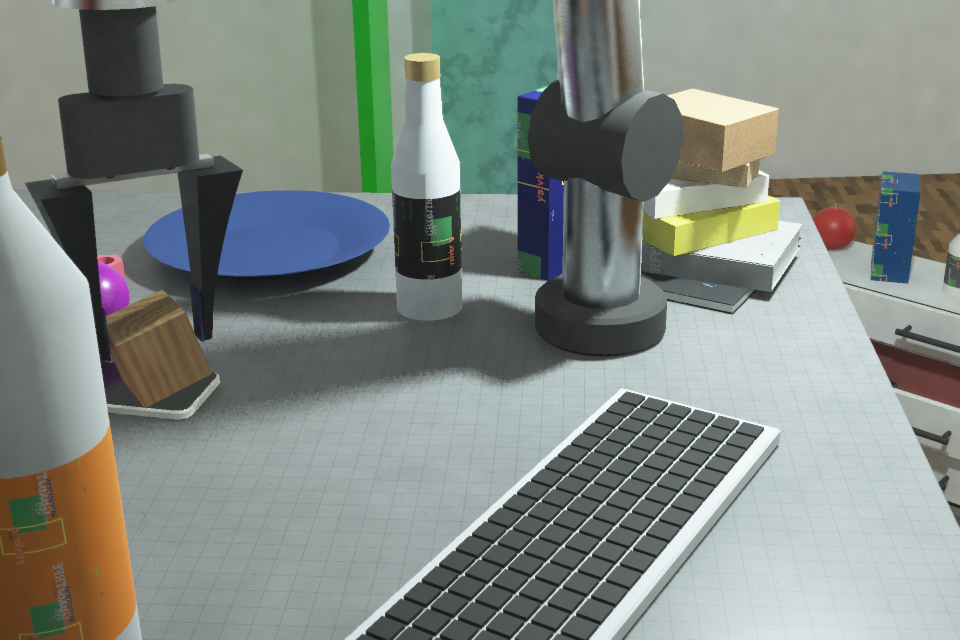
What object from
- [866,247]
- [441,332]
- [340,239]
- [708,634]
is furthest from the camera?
[866,247]

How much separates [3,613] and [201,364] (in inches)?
7.06

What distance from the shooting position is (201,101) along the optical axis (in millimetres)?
3999

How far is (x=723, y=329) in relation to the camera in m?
1.136

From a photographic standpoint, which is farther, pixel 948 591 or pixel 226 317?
pixel 226 317

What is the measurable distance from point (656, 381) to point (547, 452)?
14.5 cm

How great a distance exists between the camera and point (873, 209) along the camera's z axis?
394.5cm

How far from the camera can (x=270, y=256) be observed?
1.296 meters

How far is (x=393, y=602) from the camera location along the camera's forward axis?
2.505 ft

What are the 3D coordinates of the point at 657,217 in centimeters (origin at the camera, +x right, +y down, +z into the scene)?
(16.5, -9.5, 120.0)

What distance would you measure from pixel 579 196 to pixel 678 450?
0.250m

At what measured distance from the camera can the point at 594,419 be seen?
96.2cm

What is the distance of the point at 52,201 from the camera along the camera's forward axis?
69.1 cm

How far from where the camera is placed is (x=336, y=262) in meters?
1.235

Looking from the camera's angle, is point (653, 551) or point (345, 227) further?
point (345, 227)

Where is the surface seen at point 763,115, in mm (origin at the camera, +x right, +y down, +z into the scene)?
(259, -187, 1180)

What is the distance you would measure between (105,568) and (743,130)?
0.720m
